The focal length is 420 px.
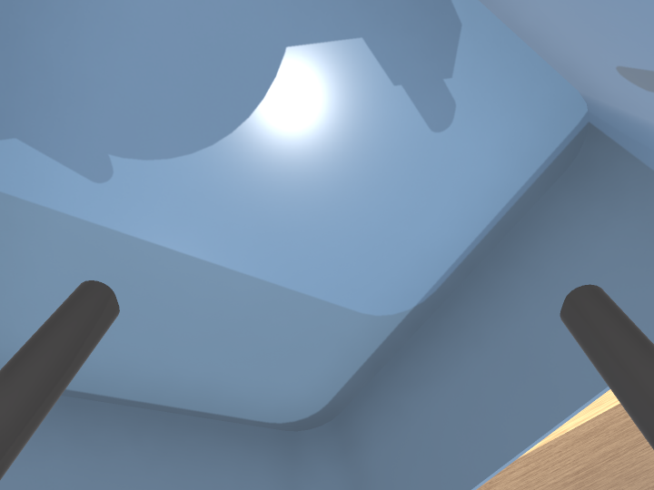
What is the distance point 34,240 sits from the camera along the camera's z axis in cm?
14.5

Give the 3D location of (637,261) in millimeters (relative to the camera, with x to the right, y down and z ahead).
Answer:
(104, 6, 139)

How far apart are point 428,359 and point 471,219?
0.072 m

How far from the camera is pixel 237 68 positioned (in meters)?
0.126

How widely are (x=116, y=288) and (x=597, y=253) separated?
7.14 inches

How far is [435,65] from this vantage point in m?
0.137

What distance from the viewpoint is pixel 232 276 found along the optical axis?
171 mm

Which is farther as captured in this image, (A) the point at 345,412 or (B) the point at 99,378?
(A) the point at 345,412

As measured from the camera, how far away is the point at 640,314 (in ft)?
0.435

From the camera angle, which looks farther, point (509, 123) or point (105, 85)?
point (509, 123)

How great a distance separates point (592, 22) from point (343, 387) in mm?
197

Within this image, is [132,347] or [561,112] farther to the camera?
[132,347]

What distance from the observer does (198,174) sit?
0.143m

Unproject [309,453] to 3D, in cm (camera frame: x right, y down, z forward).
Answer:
(-1.0, 11.9, 23.6)

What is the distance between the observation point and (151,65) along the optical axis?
4.75 inches

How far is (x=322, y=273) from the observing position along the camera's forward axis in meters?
0.180

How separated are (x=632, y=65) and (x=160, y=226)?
146mm

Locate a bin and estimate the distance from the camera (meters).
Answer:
(320,230), 0.166 meters
